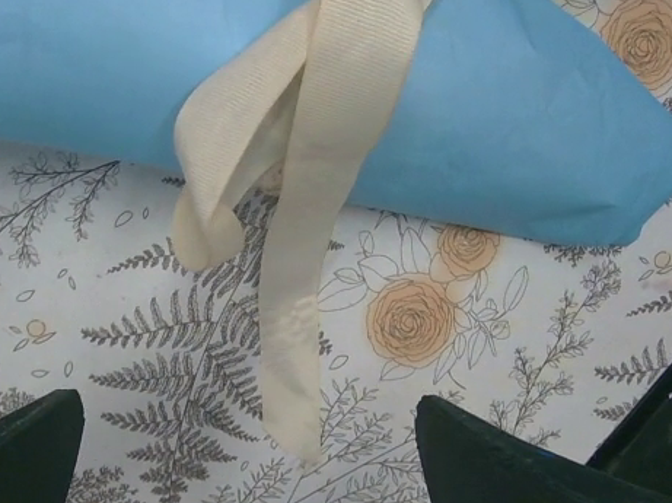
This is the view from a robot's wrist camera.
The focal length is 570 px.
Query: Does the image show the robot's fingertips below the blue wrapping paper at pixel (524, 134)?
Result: yes
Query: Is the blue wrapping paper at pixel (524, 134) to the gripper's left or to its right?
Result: right
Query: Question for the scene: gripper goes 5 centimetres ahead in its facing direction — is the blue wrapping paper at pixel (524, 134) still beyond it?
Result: yes
